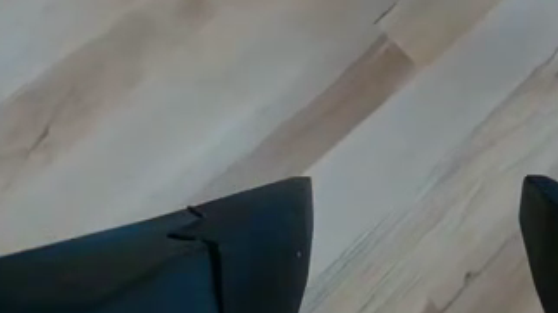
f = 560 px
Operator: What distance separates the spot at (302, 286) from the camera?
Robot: 9.7 centimeters
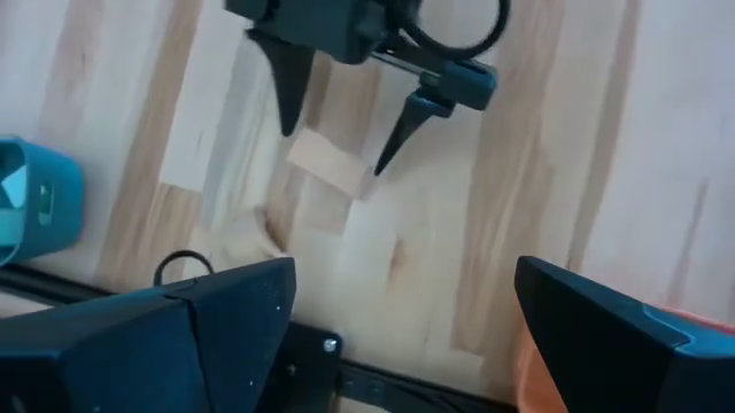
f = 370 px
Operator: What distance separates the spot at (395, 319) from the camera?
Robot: 30.6 centimeters
